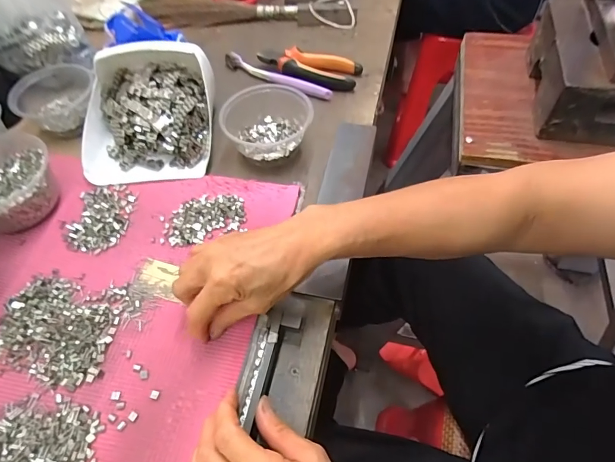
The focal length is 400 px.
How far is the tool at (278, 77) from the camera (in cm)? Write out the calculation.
Edge pixels: (225, 58), (330, 99)
True size across the view ≈ 16.3 cm
Apparent size = √((330 − 225)² + (99 − 58)²) = 113 px
Depth = focal length × true size / apparent size = 400 × 16.3 / 113 = 57.7 cm
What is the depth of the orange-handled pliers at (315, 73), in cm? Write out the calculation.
Edge pixels: (257, 55), (361, 73)
True size across the view ≈ 15.2 cm
Apparent size = √((361 − 257)² + (73 − 55)²) = 106 px
Depth = focal length × true size / apparent size = 400 × 15.2 / 106 = 57.4 cm
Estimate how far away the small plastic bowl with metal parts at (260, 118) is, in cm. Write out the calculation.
Edge pixels: (218, 117), (313, 117)
True size across the view ≈ 11.6 cm
Apparent size = 313 − 218 = 95 px
Depth = focal length × true size / apparent size = 400 × 11.6 / 95 = 48.8 cm
